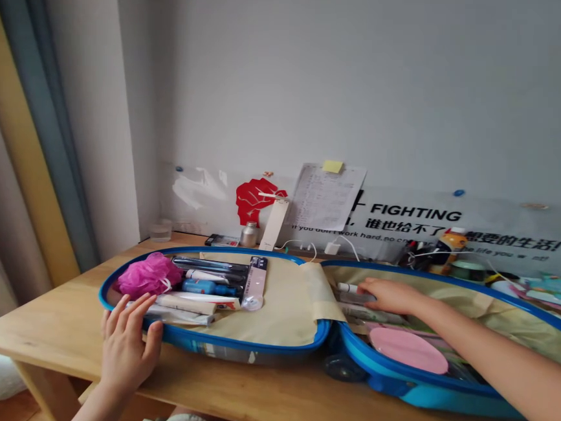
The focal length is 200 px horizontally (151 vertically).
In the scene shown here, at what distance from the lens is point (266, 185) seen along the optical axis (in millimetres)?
772

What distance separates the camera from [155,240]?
0.72 m

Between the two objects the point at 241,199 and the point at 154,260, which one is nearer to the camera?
the point at 154,260

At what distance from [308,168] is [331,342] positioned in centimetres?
61.2

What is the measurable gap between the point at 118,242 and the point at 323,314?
0.75 metres

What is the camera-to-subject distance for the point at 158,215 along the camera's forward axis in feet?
2.50

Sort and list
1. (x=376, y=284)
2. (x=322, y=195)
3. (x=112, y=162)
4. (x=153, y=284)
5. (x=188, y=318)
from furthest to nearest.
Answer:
(x=322, y=195) → (x=112, y=162) → (x=376, y=284) → (x=153, y=284) → (x=188, y=318)

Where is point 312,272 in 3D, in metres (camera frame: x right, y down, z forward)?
(0.070, 0.184, 0.471)

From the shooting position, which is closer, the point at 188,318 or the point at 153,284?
the point at 188,318

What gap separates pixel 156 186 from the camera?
2.382 feet

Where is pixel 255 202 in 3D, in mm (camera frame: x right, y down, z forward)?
(-101, -40, 793)

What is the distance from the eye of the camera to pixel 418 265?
0.82 m

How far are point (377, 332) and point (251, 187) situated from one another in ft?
2.05

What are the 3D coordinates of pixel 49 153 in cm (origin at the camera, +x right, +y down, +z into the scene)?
(-60.5, -20.5, 44.5)

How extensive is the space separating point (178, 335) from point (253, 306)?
182 mm

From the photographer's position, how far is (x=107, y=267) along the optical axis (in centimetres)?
51.5

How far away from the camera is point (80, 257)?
1.935 feet

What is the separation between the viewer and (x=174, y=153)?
31.63 inches

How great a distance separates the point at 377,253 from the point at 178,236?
32.14 inches

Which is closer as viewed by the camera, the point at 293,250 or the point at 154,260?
the point at 154,260

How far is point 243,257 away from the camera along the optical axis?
0.53m

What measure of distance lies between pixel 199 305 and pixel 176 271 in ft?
0.40

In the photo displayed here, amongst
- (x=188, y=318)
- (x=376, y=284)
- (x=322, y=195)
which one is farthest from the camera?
(x=322, y=195)
